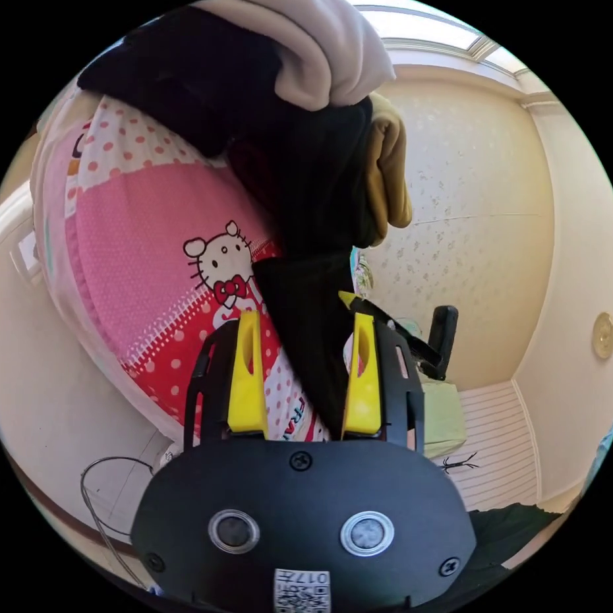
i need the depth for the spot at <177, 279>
4.6 inches.
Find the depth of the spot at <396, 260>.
59.2 inches.
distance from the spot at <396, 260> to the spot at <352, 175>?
60.6 inches.
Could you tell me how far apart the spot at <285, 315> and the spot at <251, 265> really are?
2.6 inches.
